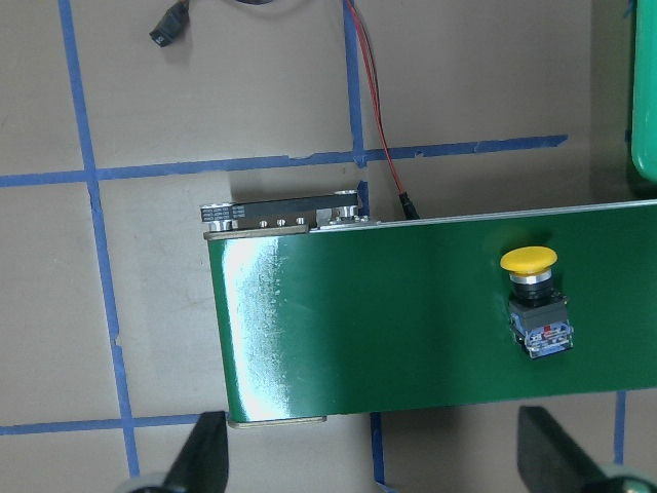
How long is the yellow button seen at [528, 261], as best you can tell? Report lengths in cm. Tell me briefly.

In real life, the yellow button seen at [528, 261] is about 4.0 centimeters long.

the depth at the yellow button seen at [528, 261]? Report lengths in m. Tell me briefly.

From the viewpoint of this photo, the yellow button seen at [528, 261] is 0.348 meters away.

